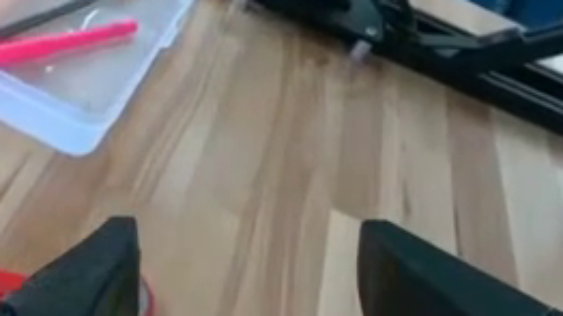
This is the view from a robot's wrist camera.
### Tell me how far into the scene the spot at 233,310 sits, measured from the camera. Measure in cm. A rough figure will do. Reply in plain English.
About 36 centimeters.

### What distance is the spot at 460,274 from the camera at in cm? A rough figure will do. Reply in plain English.
Its depth is about 9 centimeters.

### Camera-to-spot at 37,31 range in cm? A rough figure will do. Reply in plain English.
Looks like 44 centimeters.

### Work out how far the spot at 74,190 is from the camera's viewpoint. Measure in cm. A rough figure will do. Reply in plain English.
Roughly 37 centimeters from the viewpoint.

### I want to know how far the spot at 258,41 is from the camera. Measure in cm. A rough figure will do. Reply in plain English.
I'd say 55 centimeters.

### Find the depth of the spot at 119,33. Measure in cm. A rough figure will do. Reply in plain English.
The depth is 47 centimeters.

### What is the direct line distance between the spot at 37,31 and the spot at 553,304 in cm? A rough figure will do. Reply in plain English.
They're about 38 centimeters apart.

